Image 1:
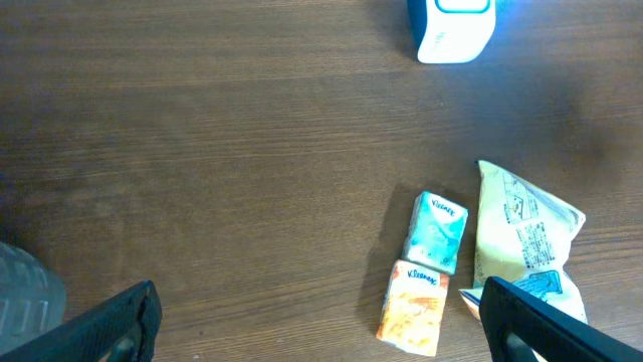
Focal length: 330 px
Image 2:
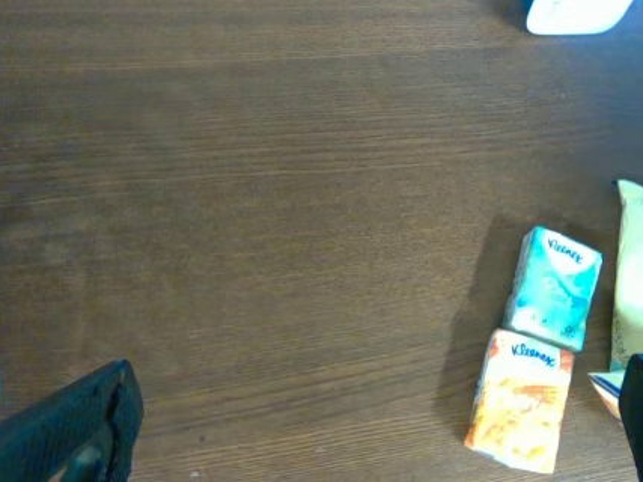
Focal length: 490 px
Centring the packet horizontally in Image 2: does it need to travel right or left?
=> Left.
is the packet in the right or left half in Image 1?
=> Right.
